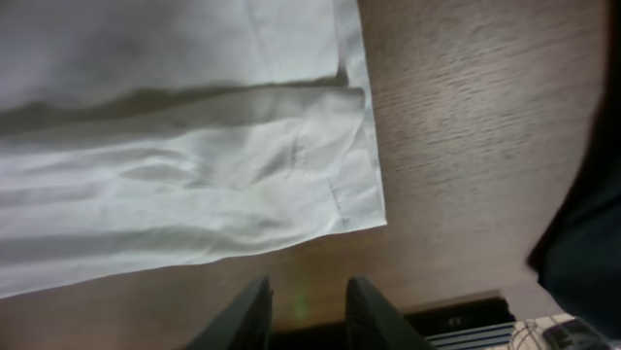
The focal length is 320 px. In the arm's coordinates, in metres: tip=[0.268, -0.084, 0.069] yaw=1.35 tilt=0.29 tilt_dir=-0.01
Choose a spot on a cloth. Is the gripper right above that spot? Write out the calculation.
Cloth: at (234, 174)
Going straight down, the gripper lands at: (299, 151)
Gap right in the picture ≈ -0.032 m
Gap up in the picture ≈ -0.012 m
Picture right, in the arm's axes = (cos(yaw), sin(yaw)) = (cos(1.35), sin(1.35)) = (0.219, 0.976)
Picture up, in the arm's axes = (-sin(yaw), cos(yaw)) = (-0.976, 0.219)
Move = gap right × picture right + gap up × picture up = -0.032 × (0.219, 0.976) + (-0.012) × (-0.976, 0.219) = (0.005, -0.034) m
Goal = tip + move = (0.268, -0.084) + (0.005, -0.034) = (0.273, -0.118) m
Distance to move = √(0.005² + (-0.034)²) = 0.034 m
Lined up (within 0.02 m)? 0.034 ≥ 0.02, so no
